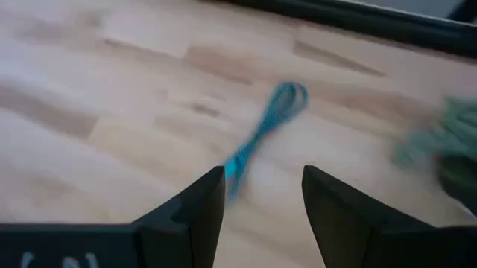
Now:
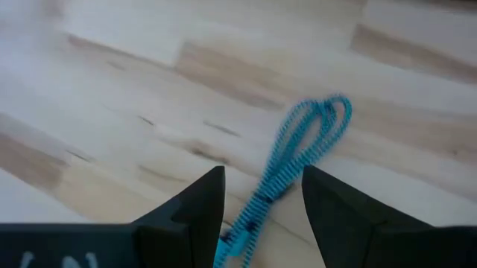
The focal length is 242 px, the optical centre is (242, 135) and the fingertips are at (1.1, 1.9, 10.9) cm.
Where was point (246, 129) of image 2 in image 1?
[231, 96]
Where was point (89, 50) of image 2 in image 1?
[121, 47]
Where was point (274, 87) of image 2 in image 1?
[248, 72]
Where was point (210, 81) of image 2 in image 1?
[207, 68]
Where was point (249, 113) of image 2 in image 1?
[233, 87]
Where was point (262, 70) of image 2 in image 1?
[241, 62]
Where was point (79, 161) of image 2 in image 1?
[108, 119]
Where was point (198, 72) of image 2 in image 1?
[199, 63]
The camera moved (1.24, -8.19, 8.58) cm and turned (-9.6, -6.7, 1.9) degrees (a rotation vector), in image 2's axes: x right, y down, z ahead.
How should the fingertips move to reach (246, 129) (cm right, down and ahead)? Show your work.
In image 1: (231, 96)
Lens distortion: small
With the camera's turn undone = (231, 96) rotated by (9.6, 6.7, -1.9) degrees = (257, 53)
Disparity in y = 53 - 129 = -76 px
Pixels from centre = 53 - 135 = -82 px
Depth = (focal length * move down - pixels from centre * move ahead) / disparity = (242 * (-8.19) - (-82) * 8.58) / (-76) = (-1981.98 - (-703.56)) / (-76) = -1278.42 / (-76) = 16.8 cm
Right of the camera = (x - centre x) * depth / focal length = (246 - 242) * 16.8 / 242 = 0.3 cm
Down from the camera = (y - centre y) * depth / focal length = (129 - 135) * 16.8 / 242 = -0.4 cm
Offset = (right, down, depth) - fingertips = (0.3, -0.4, 16.8) - (1.1, 1.9, 10.9) = (-0.8, -2.3, 5.9) cm
Would closing now pinch that exact spot? no
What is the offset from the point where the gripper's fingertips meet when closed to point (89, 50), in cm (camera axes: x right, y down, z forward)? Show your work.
In image 1: (121, 47)
Lens distortion: small
With the camera's turn undone = (121, 47) rotated by (9.6, 6.7, -1.9) degrees = (143, 8)
Disparity in x = 143 - 89 = 54 px
Pixels from centre = 143 - 242 = -99 px
Depth = (focal length * move right - pixels from centre * move ahead) / disparity = (242 * 1.24 - (-99) * 8.58) / 54 = (300.08 - (-849.42)) / 54 = 1149.5 / 54 = 21.3 cm
Right of the camera ≈ -13.6 cm
Down from the camera ≈ -7.6 cm
Offset = (right, down, depth) - fingertips = (-13.6, -7.6, 21.3) - (1.1, 1.9, 10.9) = (-14.7, -9.5, 10.4) cm
Would closing now pinch that exact spot? no
